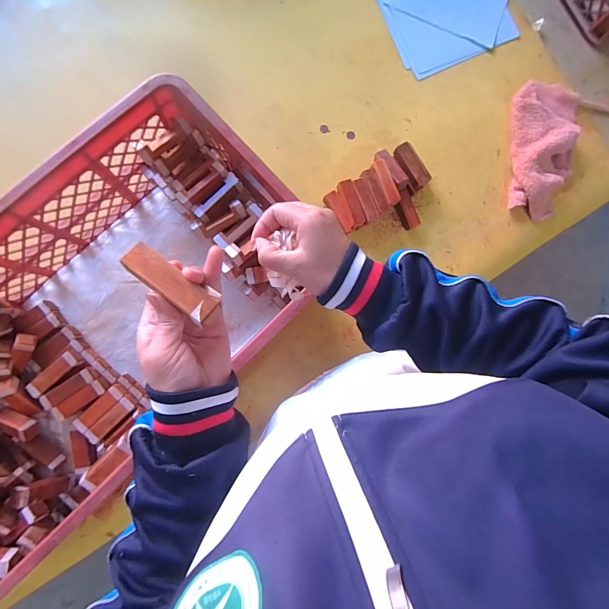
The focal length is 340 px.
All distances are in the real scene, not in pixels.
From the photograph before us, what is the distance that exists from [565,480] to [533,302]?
18.3 cm

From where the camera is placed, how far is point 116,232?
55.7 centimetres

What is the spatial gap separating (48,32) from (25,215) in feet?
1.283

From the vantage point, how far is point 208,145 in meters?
0.493

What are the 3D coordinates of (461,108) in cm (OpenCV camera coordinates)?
(29.4, -36.8, 64.1)

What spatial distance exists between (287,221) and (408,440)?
195 mm

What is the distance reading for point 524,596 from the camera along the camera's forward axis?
0.140 m

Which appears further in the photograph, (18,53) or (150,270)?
(18,53)

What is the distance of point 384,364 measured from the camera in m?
0.423

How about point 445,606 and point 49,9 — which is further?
point 49,9

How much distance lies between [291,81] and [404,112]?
216mm

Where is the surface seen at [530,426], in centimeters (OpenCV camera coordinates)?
(12.2, 6.6, 18.4)

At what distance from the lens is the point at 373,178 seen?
576 mm

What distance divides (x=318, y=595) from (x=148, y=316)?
0.220m

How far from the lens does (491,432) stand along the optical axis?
0.628 feet

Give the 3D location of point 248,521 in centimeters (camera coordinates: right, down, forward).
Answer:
(-3.5, 13.7, 21.6)

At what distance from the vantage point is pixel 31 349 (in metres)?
0.489

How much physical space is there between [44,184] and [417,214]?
21.50 inches

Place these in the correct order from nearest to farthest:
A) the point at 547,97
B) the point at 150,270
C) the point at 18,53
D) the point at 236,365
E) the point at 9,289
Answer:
the point at 150,270, the point at 236,365, the point at 9,289, the point at 18,53, the point at 547,97

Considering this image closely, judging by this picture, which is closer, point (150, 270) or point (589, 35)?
point (150, 270)

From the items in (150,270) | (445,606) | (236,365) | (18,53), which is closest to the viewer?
(445,606)

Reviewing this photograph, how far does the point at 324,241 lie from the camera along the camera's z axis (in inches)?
11.20

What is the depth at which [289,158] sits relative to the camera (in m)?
0.612
